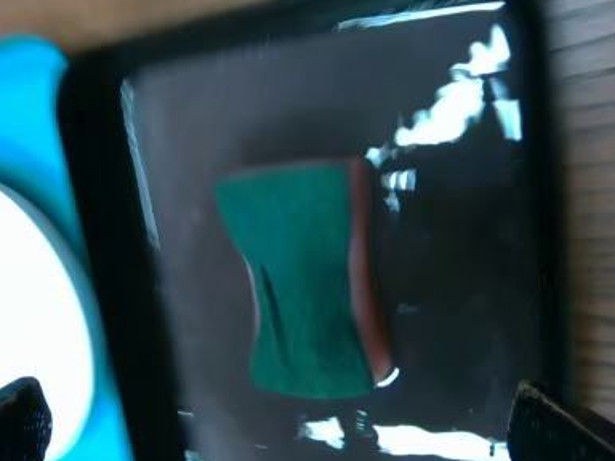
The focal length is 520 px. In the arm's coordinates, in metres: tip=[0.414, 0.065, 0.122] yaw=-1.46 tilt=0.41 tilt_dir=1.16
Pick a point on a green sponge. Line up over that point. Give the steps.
Green sponge: at (292, 205)
Where the gripper would land: (385, 238)
Error right in the picture ≈ -0.031 m
Error up in the picture ≈ 0.017 m
Picture right, in the arm's axes = (cos(yaw), sin(yaw)) = (cos(-1.46), sin(-1.46)) = (0.111, -0.994)
Picture up, in the arm's axes = (-sin(yaw), cos(yaw)) = (0.994, 0.111)
Move = error right × picture right + error up × picture up = -0.031 × (0.111, -0.994) + 0.017 × (0.994, 0.111) = (0.013, 0.033) m
Goal = tip + move = (0.414, 0.065) + (0.013, 0.033) = (0.427, 0.098) m
Distance to move = √(0.013² + 0.033²) = 0.035 m
Lined up to begin with (within 0.02 m)? 0.035 ≥ 0.02, so no
